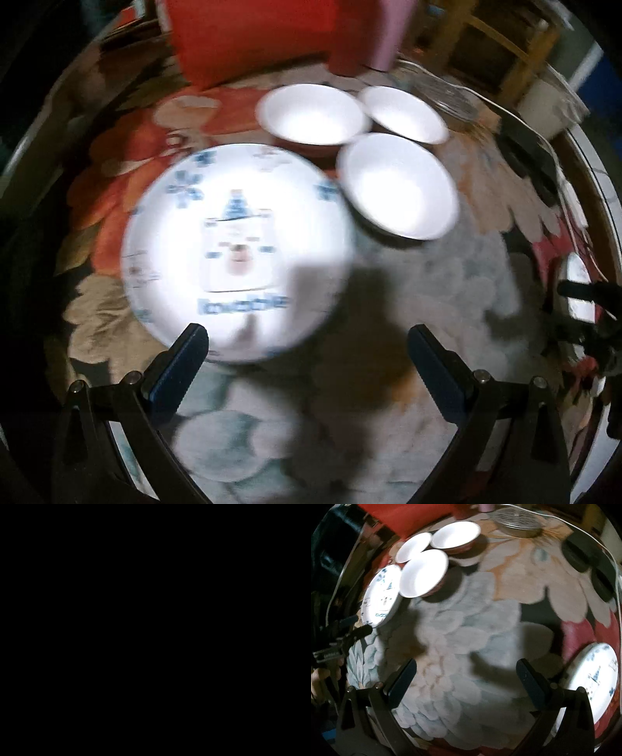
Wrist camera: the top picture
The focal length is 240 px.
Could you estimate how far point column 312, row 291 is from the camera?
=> Approximately 18 cm.
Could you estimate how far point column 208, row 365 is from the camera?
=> Approximately 17 cm.
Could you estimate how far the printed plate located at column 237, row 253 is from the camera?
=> Approximately 19 cm.
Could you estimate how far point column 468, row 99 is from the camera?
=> Approximately 38 cm.
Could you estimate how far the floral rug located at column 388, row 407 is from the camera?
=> Approximately 17 cm.
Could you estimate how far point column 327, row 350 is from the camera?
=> Approximately 19 cm.
